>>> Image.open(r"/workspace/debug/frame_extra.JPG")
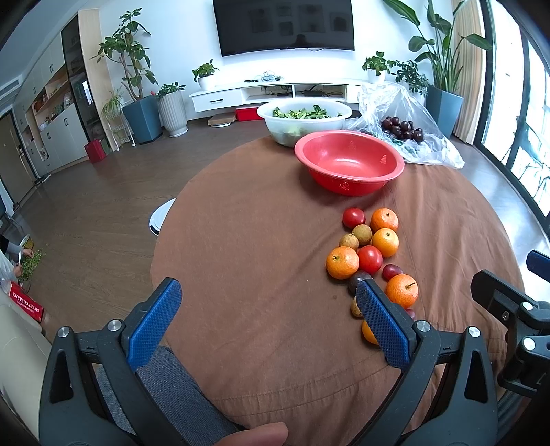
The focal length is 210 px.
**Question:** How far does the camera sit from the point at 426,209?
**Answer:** 29.4 cm

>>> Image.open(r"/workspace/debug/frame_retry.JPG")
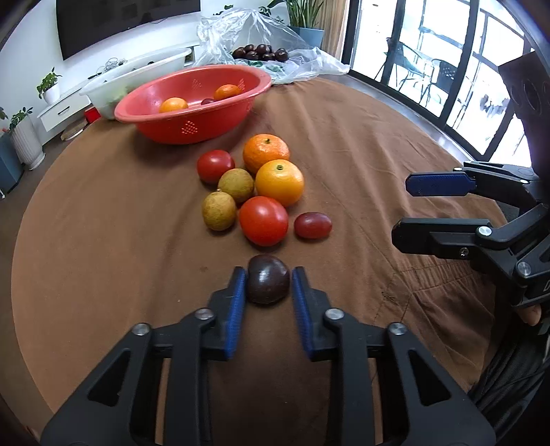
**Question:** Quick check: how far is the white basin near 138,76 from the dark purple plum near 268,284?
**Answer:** 33.4 cm

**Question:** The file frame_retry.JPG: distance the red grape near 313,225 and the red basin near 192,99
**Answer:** 27.9 cm

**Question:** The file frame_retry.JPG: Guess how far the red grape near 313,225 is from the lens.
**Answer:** 14.3 cm

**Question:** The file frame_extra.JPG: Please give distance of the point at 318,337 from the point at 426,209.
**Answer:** 28.4 cm

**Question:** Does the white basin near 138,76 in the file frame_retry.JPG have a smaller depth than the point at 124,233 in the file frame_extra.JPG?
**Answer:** yes

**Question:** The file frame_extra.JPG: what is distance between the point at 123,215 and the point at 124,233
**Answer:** 20.0 cm

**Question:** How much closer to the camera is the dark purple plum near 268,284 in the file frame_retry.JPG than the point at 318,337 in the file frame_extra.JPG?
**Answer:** 7.3 cm

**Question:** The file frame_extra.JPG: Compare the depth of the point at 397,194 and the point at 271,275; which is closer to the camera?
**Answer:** the point at 271,275

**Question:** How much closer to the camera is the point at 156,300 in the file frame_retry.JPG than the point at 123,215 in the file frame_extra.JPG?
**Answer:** 105.8 cm

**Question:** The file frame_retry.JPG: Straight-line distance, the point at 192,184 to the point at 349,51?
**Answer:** 280.4 cm

